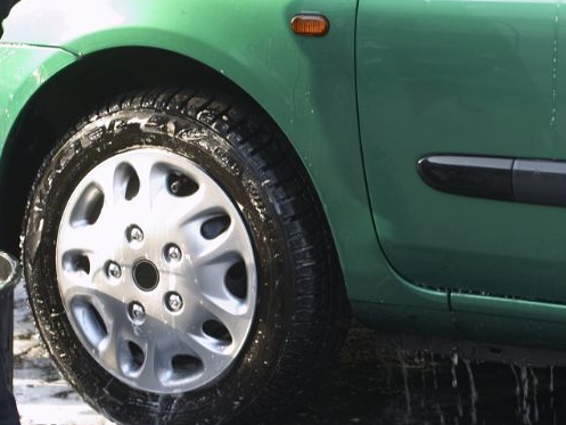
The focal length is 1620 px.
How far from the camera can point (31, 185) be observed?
12.4 ft

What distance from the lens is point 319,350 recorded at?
11.1 ft

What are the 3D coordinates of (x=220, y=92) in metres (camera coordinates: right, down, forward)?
(-0.13, -0.25, 3.41)

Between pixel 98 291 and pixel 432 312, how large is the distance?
74cm

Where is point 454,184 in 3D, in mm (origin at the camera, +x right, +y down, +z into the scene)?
(327, -54, 3069)

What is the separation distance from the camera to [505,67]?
296 cm

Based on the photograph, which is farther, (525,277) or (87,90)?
(87,90)

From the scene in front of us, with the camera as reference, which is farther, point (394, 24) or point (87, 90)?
point (87, 90)

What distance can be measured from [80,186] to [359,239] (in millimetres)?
654

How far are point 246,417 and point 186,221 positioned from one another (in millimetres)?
442

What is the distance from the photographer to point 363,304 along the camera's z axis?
3.31 metres

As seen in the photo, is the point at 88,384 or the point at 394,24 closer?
the point at 394,24

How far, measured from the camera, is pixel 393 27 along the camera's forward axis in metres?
3.07

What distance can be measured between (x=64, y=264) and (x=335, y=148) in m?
0.72

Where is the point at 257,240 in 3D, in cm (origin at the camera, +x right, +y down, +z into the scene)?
(-5, 6, 333)

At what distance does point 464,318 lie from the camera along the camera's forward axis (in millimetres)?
3205

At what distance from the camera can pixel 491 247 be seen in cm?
310

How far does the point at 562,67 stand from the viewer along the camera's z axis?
291 cm

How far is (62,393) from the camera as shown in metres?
3.91

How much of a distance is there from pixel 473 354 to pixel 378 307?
0.22 m

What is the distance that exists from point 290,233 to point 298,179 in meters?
0.12
